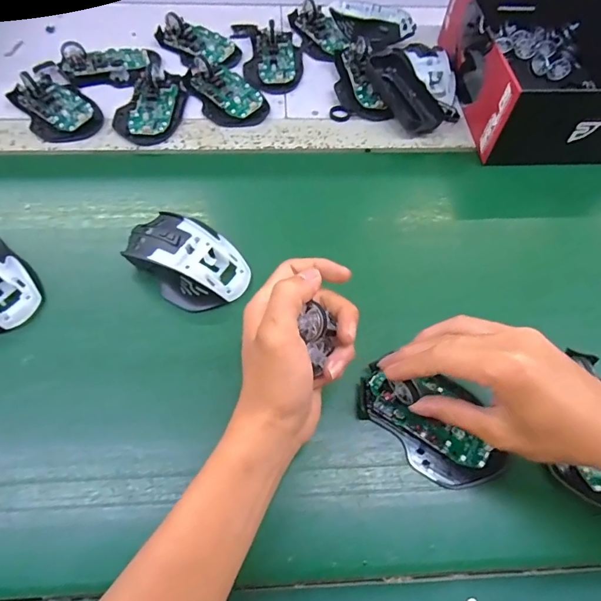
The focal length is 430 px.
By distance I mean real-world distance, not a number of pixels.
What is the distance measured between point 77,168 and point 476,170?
0.431 metres

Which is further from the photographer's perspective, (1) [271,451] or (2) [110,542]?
(2) [110,542]

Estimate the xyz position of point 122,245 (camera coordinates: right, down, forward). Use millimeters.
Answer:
(-166, -51, 401)

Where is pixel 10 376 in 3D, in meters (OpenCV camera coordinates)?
(-0.230, 0.060, 0.341)

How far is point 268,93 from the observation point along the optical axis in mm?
524

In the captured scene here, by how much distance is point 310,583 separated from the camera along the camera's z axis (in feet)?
0.935

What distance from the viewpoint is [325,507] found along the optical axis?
0.307 metres

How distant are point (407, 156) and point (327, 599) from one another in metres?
0.426

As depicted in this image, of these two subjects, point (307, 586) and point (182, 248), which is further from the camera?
point (182, 248)

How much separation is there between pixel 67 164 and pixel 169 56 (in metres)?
0.209

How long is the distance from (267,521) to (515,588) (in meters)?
0.171

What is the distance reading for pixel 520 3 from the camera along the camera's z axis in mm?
564

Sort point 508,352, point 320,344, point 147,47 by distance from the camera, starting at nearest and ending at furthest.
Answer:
point 508,352 → point 320,344 → point 147,47

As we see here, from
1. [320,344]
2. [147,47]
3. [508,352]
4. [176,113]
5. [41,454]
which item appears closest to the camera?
[508,352]

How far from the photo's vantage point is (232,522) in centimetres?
24.5

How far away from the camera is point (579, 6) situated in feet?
1.793

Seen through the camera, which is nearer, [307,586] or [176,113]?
[307,586]

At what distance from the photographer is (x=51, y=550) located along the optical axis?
0.937 ft

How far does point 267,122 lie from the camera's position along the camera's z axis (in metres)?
0.500

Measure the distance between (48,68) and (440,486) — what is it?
2.022ft

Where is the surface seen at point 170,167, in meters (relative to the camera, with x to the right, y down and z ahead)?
(-0.138, -0.142, 0.458)

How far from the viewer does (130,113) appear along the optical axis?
0.488 metres

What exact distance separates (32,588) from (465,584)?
0.283m
